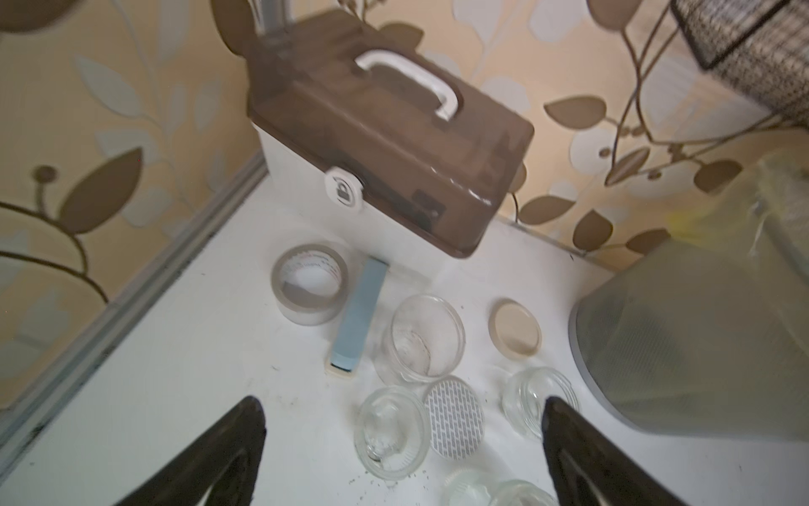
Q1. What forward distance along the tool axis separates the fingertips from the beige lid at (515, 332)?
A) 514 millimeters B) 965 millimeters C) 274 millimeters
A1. C) 274 millimeters

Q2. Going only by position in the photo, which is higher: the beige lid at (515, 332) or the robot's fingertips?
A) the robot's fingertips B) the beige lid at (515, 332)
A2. B) the beige lid at (515, 332)

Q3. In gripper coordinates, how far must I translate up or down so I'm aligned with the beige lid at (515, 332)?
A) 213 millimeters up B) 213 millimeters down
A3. B) 213 millimeters down

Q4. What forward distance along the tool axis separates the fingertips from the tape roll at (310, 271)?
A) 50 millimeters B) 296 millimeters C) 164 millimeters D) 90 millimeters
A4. B) 296 millimeters

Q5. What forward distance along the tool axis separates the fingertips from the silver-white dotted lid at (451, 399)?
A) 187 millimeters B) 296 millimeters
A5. A) 187 millimeters

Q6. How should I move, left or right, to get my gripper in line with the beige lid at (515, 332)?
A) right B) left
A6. A) right

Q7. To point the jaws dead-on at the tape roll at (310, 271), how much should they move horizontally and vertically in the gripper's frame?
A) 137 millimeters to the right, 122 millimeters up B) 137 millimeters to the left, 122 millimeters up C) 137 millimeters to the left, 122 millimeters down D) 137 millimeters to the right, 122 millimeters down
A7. C) 137 millimeters to the left, 122 millimeters down

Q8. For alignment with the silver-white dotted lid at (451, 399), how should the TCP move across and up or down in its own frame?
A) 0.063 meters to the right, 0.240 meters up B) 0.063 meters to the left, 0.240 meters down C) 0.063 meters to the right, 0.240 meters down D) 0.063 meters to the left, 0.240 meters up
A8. C) 0.063 meters to the right, 0.240 meters down

